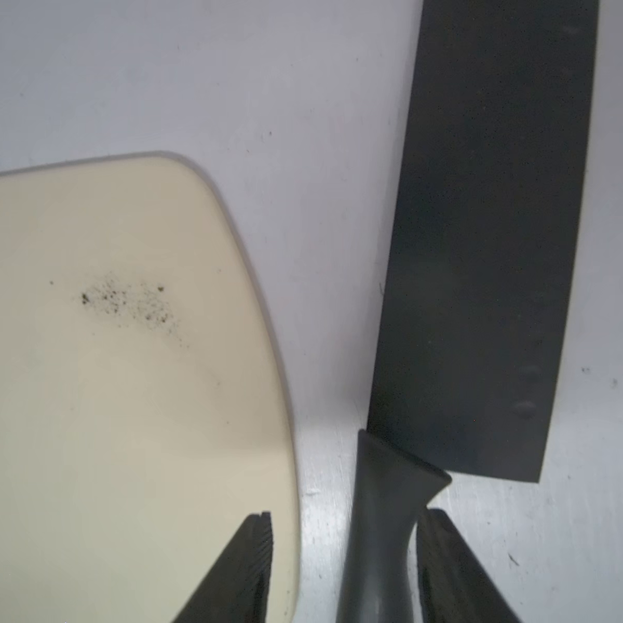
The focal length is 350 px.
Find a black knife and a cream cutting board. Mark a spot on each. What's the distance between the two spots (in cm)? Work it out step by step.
Black knife: at (491, 243), depth ≈ 12.2 cm
Cream cutting board: at (38, 378), depth ≈ 14.1 cm
Offset in the image plane ≈ 17.9 cm
Depth offset = 14.1 − 12.2 = 1.9 cm
Straight-line distance = √(offset in the image plane² + depth offset²) = √(17.9² + 1.9²) = 18.0 cm
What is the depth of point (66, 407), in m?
0.14
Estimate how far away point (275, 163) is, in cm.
12.9
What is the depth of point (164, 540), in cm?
14.0
